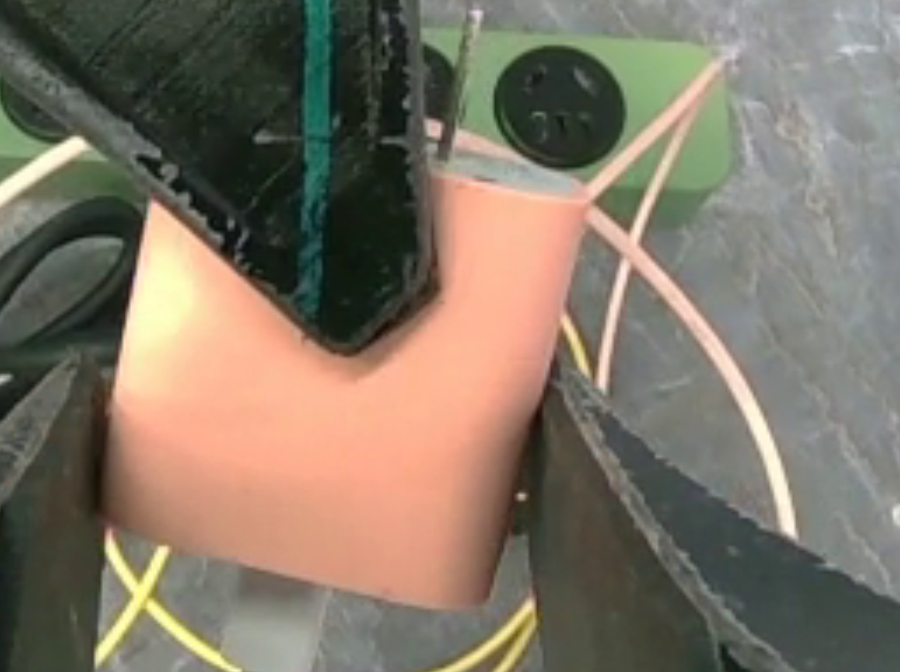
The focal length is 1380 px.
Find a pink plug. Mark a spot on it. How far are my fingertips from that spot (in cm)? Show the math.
Where the fingertips would meet: pixel (322, 415), depth ≈ 14.9 cm
Pink plug: pixel (278, 432), depth ≈ 13.4 cm
Ahead = object depth - fingertip depth = 13.4 - 14.9 = -1.5 cm
Right of the fingertips ≈ -0.4 cm
Down from the fingertips ≈ 0.0 cm
Straight-line distance = √(ahead² + right² + down²) = √((-1.5)² + (-0.4)² + 0.0²) = 1.6 cm
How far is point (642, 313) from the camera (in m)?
0.391
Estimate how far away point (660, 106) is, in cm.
38.1
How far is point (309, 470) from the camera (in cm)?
13.4
